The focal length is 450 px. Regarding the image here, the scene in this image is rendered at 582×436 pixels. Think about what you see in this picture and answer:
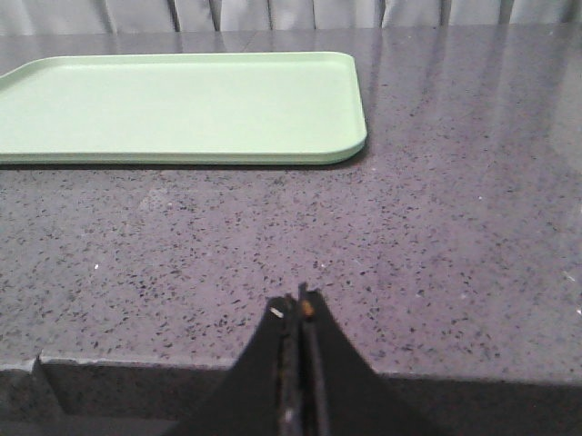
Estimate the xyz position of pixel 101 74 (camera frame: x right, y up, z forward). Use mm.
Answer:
(-210, 150, 507)

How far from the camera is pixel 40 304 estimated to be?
0.21 metres

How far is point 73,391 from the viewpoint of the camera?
0.607ft

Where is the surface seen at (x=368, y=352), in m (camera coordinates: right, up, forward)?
(0.032, -0.057, 0.176)

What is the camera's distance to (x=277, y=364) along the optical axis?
0.08 meters

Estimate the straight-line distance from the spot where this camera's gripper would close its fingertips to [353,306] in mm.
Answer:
85

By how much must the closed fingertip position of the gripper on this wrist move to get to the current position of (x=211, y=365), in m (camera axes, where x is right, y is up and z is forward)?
(-0.033, -0.029, 0.058)

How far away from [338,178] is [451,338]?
0.14 m

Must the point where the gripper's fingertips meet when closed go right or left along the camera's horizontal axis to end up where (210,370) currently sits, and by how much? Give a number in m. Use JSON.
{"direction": "left", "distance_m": 0.033}

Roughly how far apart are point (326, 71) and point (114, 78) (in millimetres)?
232

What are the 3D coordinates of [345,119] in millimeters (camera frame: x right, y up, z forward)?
(47, 73, 372)

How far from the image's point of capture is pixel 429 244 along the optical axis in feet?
0.76

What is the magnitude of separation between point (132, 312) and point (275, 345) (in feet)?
0.43

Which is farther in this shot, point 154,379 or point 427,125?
point 427,125

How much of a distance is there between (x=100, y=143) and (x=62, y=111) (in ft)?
0.31

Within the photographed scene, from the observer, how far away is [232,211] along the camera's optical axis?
266 millimetres

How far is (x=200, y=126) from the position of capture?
0.37 metres

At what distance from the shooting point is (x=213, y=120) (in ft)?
1.25

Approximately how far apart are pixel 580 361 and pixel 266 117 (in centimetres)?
28.3

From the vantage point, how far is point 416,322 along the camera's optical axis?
18.8 cm

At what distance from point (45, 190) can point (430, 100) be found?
32.2cm

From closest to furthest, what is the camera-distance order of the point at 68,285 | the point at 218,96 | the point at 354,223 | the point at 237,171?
1. the point at 68,285
2. the point at 354,223
3. the point at 237,171
4. the point at 218,96

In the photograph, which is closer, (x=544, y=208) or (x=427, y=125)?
(x=544, y=208)

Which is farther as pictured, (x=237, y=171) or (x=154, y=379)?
(x=237, y=171)

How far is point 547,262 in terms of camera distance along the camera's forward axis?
0.22 metres

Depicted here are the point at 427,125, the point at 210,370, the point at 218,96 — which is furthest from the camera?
the point at 218,96

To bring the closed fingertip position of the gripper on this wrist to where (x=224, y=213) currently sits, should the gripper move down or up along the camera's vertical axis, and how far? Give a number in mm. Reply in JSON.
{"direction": "up", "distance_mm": 28}
